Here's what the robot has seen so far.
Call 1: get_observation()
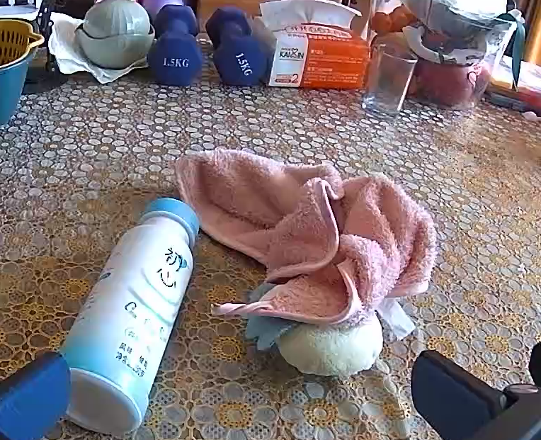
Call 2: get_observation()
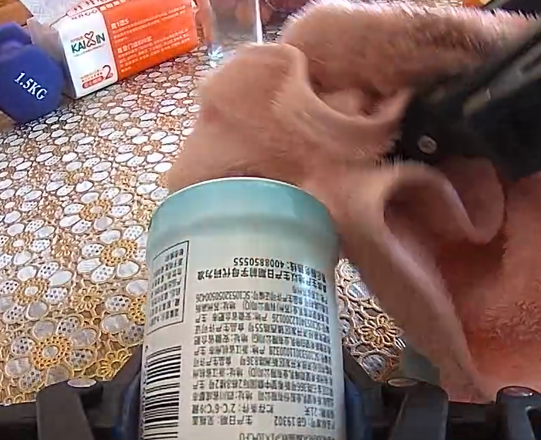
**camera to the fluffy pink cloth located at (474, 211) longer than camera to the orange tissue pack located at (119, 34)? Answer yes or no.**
No

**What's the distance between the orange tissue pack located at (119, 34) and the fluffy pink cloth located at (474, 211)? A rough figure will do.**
0.37 m

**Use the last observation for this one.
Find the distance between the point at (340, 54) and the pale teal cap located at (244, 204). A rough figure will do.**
0.04 m

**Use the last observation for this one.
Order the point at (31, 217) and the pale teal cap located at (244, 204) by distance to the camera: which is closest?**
The pale teal cap located at (244, 204)

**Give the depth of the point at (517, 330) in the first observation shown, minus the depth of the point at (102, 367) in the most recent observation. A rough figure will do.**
0.16 m

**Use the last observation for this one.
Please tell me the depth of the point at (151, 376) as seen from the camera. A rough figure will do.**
0.11 m

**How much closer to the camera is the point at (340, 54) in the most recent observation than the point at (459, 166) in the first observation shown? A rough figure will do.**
0.43 m

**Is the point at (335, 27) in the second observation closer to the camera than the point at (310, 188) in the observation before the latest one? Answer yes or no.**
Yes

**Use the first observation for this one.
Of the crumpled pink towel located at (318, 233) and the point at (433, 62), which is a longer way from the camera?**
The point at (433, 62)

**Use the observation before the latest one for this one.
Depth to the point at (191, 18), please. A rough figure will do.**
0.68 m

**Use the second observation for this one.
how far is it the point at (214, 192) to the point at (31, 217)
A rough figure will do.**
0.22 m

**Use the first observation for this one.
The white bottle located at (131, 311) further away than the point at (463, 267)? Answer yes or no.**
No

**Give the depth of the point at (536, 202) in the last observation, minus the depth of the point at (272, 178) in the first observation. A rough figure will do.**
-0.28 m

